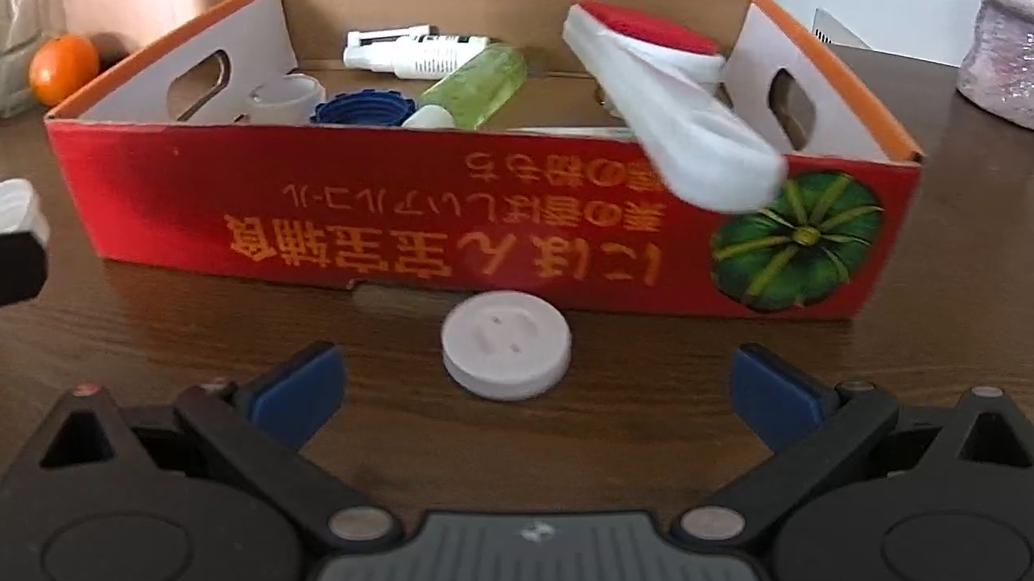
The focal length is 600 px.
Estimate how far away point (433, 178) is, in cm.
17.9
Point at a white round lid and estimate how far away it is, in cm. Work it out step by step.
Pixel: (504, 343)
Edges: (442, 346), (570, 346)
Span in the image = 570 − 442 = 128 px
Physical span ≈ 4.0 cm
Distance from the camera = focal length × physical span ÷ span in the image = 600 × 4.0 ÷ 128 = 18.8 cm
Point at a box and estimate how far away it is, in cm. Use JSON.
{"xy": [173, 183], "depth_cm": 18.8}
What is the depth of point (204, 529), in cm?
4.9
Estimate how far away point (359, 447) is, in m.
0.160
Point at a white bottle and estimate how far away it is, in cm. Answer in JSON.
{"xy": [410, 55], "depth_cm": 36.8}
